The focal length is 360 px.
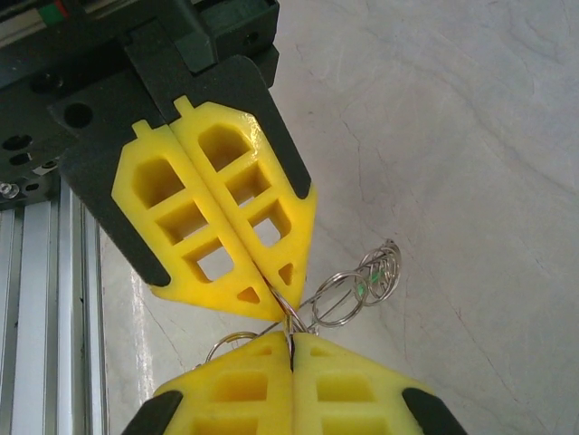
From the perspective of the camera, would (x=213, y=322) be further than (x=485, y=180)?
No

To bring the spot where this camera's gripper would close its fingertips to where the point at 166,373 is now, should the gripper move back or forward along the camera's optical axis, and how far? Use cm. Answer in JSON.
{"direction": "forward", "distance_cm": 15.2}

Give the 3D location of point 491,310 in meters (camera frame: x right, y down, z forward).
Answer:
(0.151, 0.067, 0.259)

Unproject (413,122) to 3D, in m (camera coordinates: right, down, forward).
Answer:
(0.120, -0.089, 0.331)

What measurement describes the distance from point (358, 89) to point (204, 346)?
27.2cm

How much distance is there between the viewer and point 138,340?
25.4 centimetres

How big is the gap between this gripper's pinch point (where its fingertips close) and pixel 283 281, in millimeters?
19

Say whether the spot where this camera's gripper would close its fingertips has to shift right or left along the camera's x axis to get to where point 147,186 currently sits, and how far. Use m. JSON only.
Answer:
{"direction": "left", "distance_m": 0.036}

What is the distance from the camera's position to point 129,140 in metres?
0.084

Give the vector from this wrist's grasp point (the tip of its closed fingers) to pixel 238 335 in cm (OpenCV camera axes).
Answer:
(-3.4, 4.5, 14.9)

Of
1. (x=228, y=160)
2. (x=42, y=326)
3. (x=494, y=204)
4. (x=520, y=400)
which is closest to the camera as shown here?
(x=228, y=160)

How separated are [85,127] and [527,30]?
1.522ft

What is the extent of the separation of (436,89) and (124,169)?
343 mm

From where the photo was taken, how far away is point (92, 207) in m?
0.083

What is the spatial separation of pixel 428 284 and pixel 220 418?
24.1cm

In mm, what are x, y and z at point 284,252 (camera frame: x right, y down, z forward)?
(0, 9, 97)

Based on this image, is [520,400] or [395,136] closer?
[520,400]

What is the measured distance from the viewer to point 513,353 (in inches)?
9.69

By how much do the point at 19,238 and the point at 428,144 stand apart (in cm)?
36.0

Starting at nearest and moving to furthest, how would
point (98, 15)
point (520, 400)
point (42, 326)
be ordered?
point (98, 15) < point (520, 400) < point (42, 326)

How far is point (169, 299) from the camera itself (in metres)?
0.090

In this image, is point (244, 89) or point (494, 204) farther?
point (494, 204)

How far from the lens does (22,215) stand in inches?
11.76

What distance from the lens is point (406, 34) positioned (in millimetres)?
380

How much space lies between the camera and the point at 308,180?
9.8 cm

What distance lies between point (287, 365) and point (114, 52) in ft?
0.267

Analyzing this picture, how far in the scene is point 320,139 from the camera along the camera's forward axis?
0.324 metres
